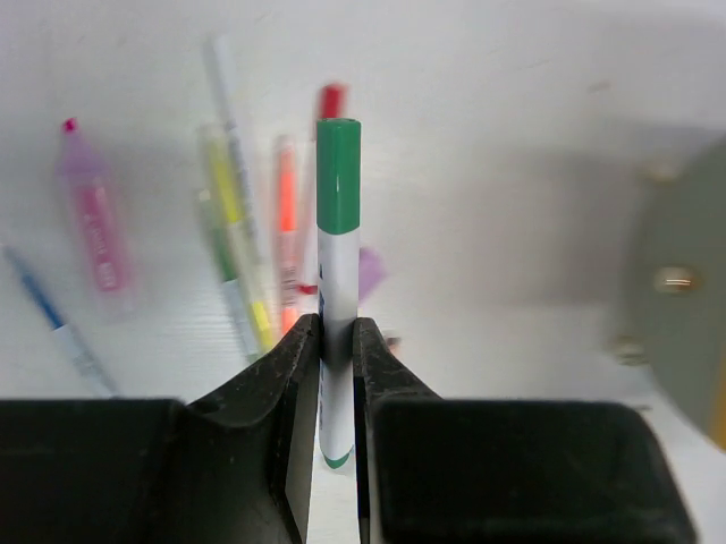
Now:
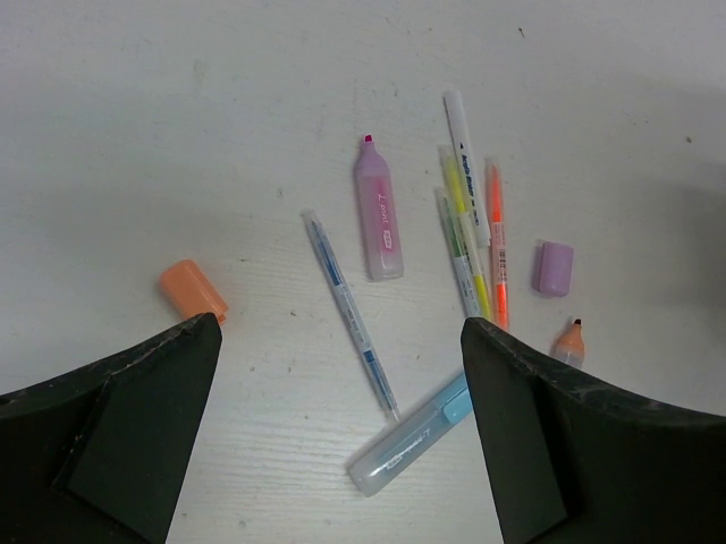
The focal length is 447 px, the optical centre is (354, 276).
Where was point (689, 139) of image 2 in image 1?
[599, 87]
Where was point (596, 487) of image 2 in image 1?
on the gripper
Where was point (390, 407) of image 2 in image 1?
hidden
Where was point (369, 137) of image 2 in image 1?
[72, 123]
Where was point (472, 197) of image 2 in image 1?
[248, 200]
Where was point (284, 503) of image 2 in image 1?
out of view
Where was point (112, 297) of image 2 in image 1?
out of view
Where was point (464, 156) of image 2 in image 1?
[235, 141]
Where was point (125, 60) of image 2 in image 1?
out of view
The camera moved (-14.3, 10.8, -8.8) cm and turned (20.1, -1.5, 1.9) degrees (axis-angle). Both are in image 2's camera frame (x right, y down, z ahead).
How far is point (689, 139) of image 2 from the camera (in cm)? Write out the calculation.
In image 1: (599, 87)
Lens distortion: small
Corrected for the turn = (599, 87) rotated by (-20.1, 1.5, -1.9) degrees = (590, 245)
Shift in y = 245 - 139 = 106 px
Pixels from centre = 245 - 276 = -31 px
Depth = (focal length * move down - pixels from centre * move ahead) / shift = (447 * 10.8 - (-31) * (-8.8)) / 106 = (4827.6 - 272.8) / 106 = 4554.8 / 106 = 43.0 cm
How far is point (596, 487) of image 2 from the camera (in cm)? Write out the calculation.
In image 1: it moves with the camera, so can't triangulate
Depth by eye: about 6.7 cm
